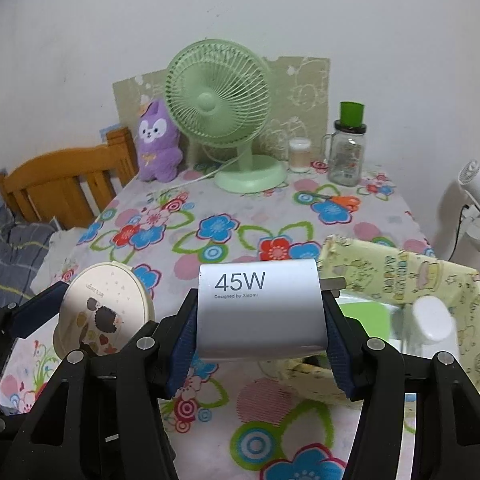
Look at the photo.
For the white charger, the width is 5.4cm.
Ranking the white charger and the yellow basket by depth, the farther comes out as the yellow basket.
